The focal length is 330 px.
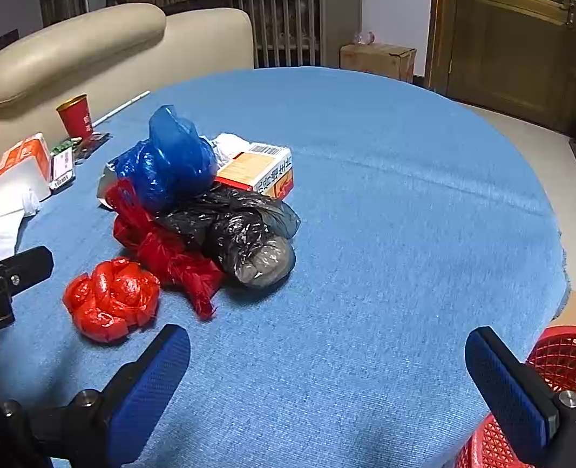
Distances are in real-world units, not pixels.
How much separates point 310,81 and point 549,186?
4.669 feet

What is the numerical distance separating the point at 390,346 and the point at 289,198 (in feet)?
0.62

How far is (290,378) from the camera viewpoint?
0.653 ft

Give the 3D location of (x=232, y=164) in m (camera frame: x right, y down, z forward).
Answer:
(-0.056, -0.068, 0.321)

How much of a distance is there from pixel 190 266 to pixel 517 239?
30.4 centimetres

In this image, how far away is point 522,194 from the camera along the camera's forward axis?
1.060 feet

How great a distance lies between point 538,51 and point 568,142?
2.291 ft

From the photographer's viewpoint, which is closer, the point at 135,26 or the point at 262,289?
the point at 262,289

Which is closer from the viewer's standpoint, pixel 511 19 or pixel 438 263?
pixel 438 263

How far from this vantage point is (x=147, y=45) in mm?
719

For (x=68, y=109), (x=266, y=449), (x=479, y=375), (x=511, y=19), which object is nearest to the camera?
(x=479, y=375)

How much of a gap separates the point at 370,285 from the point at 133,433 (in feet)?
0.69

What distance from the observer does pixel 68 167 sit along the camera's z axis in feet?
1.43

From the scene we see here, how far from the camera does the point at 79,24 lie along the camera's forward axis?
54.2 centimetres

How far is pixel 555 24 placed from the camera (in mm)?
1347

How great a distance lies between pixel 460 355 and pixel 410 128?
36.0cm

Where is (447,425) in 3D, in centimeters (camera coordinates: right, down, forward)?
(9.3, 11.9, 16.0)

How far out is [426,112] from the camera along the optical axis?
508mm

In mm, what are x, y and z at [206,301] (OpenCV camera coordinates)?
(-62, 51, 242)

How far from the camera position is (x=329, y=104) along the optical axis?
540mm

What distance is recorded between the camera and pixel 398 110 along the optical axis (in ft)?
1.69

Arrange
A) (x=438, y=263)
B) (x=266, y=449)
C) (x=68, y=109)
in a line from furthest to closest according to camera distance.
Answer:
1. (x=68, y=109)
2. (x=438, y=263)
3. (x=266, y=449)

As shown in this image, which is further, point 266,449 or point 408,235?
point 408,235
